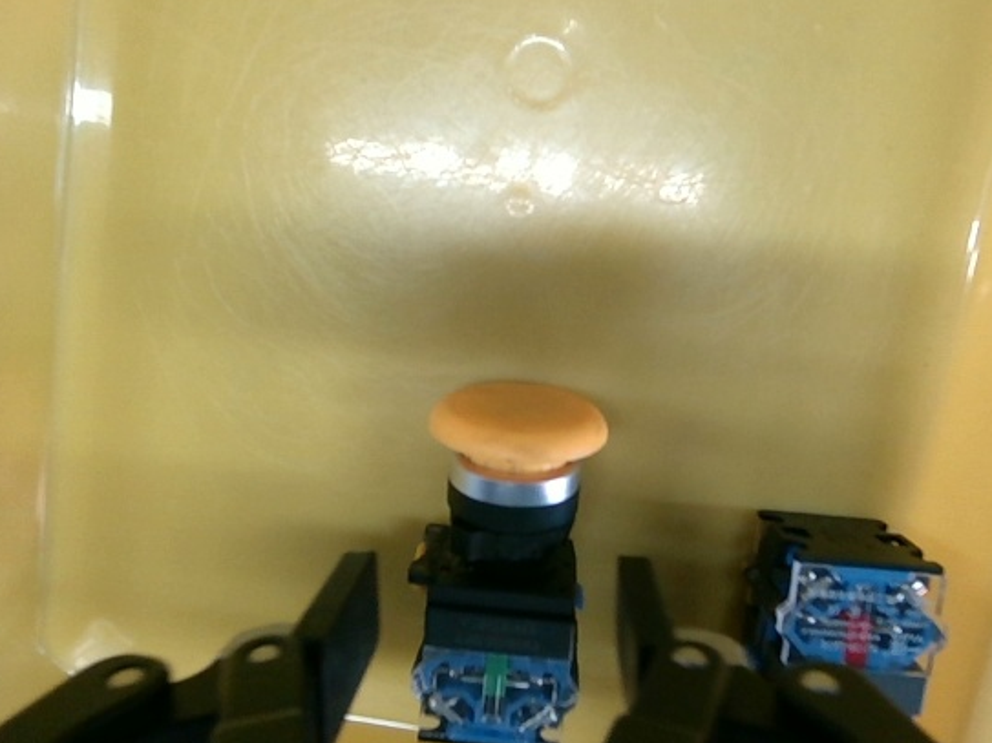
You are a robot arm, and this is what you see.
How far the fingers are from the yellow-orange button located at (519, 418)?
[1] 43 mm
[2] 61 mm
1

